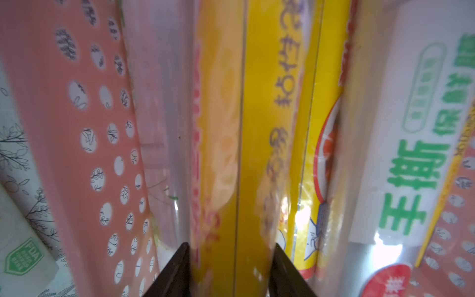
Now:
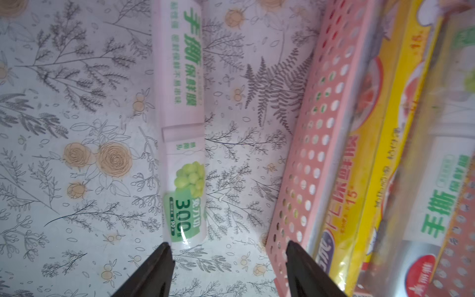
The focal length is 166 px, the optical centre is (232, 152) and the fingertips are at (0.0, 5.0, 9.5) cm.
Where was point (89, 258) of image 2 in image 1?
out of view
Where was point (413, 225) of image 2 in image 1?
[364, 215]
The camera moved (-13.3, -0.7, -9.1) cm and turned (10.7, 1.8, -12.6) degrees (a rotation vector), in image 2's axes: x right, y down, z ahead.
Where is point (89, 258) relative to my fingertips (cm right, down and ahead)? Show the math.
Match in image 1: out of view, so can't triangulate
Depth by eye ≈ 20.5 cm
Right of the camera ≈ -17.7 cm
Down from the camera ≈ 12.2 cm
From the fingertips = (right, down, depth) − fingertips = (-17.7, 12.2, 20.5) − (0.0, 5.0, 9.5) = (-17.7, 7.2, 11.0) cm
Between the fingers? no
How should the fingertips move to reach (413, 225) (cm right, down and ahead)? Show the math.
Match in image 1: (364, 215)
Lens distortion: small
Corrected for the turn = (364, 215) rotated by (-10.7, -1.8, 12.6) degrees = (348, 282)
Shift in x = 348 − 413 = -65 px
Pixels from centre = 348 − 232 = 116 px
Depth = (focal length × move right − pixels from centre × move ahead) / shift = (166 × (-13.3) − 116 × (-9.1)) / (-65) = (-2207.8 − (-1055.6)) / (-65) = -1152.2 / (-65) = 17.7 cm
Right of the camera ≈ 19.4 cm
Down from the camera ≈ 7.2 cm
From the fingertips = (right, down, depth) − fingertips = (19.4, 7.2, 17.7) − (0.0, 5.0, 9.5) = (19.4, 2.2, 8.2) cm
Between the fingers? no
